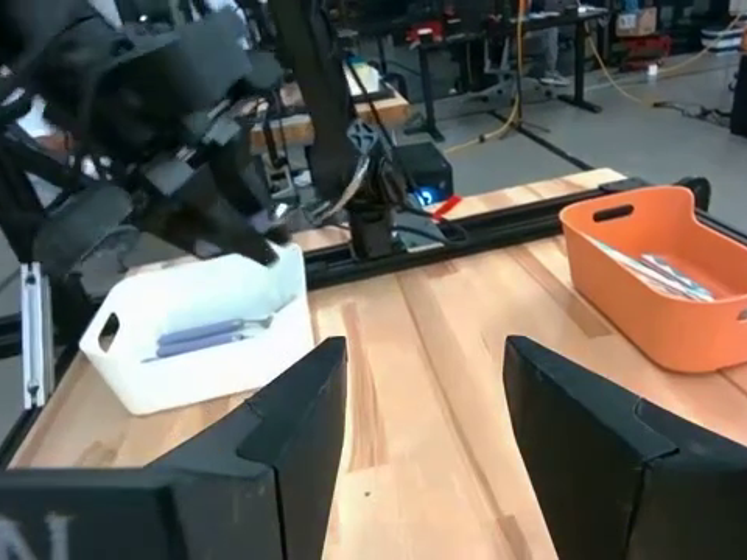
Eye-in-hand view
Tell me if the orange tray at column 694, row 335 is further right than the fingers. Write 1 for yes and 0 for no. 1
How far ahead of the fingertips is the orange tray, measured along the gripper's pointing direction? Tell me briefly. 23.6cm along the approach axis.
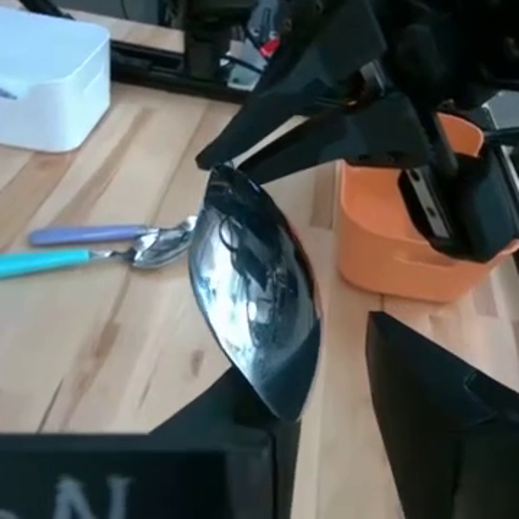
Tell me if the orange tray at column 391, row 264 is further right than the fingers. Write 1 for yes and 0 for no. 1
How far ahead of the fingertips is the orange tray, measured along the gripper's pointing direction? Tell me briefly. 24.3cm along the approach axis.
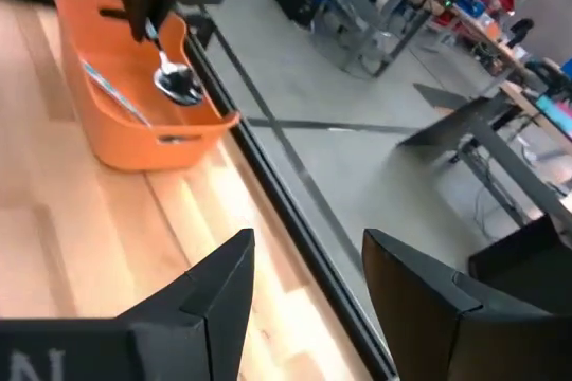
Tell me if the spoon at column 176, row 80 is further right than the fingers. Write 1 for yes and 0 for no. 0
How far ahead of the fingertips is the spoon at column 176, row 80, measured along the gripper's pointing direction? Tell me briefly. 25.3cm along the approach axis.
